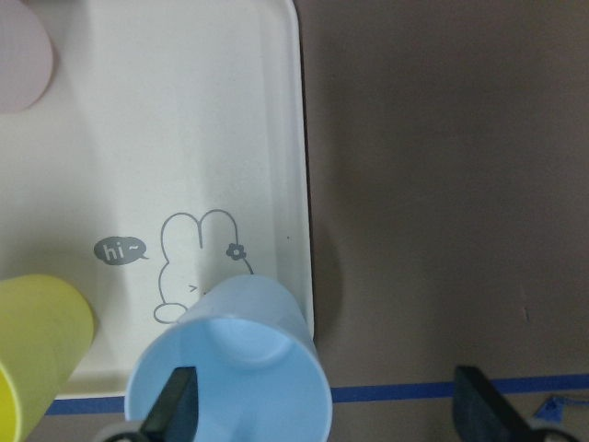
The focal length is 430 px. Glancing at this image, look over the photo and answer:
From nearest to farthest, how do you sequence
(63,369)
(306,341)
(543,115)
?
(306,341) < (63,369) < (543,115)

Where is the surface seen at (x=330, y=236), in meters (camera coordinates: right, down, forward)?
(0.019, 0.007, 0.235)

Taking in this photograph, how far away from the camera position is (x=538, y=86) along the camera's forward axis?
22.2 cm

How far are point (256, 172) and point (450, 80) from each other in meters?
0.112

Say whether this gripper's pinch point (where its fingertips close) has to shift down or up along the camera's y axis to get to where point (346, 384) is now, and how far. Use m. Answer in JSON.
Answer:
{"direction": "down", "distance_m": 0.038}

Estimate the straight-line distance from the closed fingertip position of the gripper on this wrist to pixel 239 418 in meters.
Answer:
0.070

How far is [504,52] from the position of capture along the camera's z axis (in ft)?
0.717

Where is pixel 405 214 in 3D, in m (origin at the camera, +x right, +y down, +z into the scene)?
(0.059, -0.005, 0.233)

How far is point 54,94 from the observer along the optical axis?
21.9 cm

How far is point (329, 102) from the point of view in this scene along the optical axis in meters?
0.222

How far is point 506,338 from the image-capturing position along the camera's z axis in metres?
0.247

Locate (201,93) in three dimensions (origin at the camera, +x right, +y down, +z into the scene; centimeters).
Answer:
(-4.9, -6.7, 21.9)

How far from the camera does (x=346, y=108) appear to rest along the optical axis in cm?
22.3

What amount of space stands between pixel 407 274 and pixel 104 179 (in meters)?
0.173

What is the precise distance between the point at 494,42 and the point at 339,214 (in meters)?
0.118

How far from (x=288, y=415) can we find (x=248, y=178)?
0.118 m

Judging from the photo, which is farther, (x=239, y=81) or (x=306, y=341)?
(x=239, y=81)

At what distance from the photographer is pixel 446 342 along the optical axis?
0.811ft

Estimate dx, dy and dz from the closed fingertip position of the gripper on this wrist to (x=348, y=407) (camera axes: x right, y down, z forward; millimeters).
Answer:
(18, 53, 94)

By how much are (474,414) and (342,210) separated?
0.412ft

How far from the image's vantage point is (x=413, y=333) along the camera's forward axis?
9.69 inches

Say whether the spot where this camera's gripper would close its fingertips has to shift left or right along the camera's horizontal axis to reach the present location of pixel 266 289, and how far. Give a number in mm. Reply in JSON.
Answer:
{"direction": "left", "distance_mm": 27}

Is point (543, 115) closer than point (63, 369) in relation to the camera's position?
No

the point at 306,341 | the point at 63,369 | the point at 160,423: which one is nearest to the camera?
the point at 160,423

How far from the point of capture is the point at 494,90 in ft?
0.728

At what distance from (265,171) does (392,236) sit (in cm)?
7.8

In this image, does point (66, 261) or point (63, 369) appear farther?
point (66, 261)
